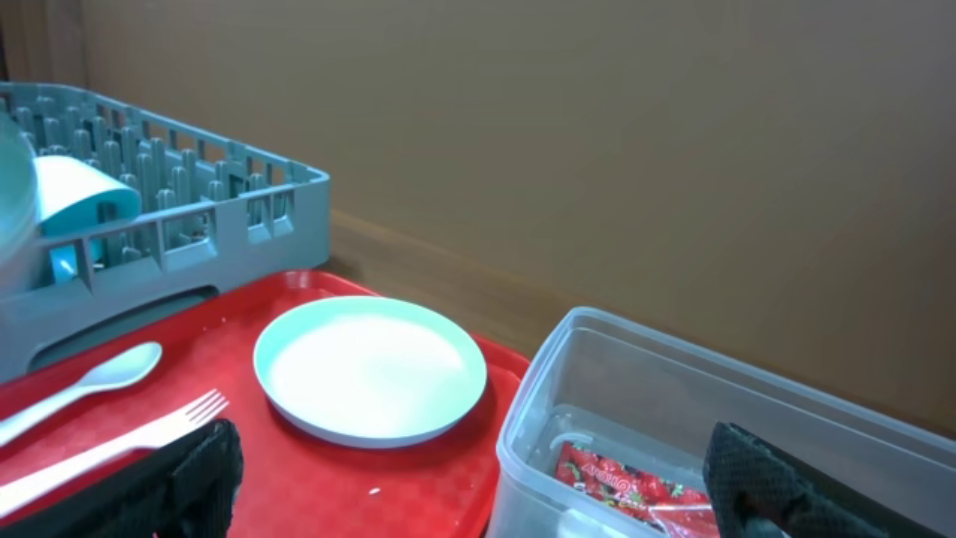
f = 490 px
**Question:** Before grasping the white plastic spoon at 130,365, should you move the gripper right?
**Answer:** No.

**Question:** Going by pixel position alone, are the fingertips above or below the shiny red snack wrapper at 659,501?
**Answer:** Above.

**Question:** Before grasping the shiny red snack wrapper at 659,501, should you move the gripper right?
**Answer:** Yes.

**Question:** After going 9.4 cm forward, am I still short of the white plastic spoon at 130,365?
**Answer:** Yes.

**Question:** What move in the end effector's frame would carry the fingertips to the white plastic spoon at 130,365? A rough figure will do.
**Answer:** Left by 0.25 m / down by 0.13 m / forward by 0.21 m.

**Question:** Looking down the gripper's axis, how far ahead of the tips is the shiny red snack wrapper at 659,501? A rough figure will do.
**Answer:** Approximately 0.16 m.

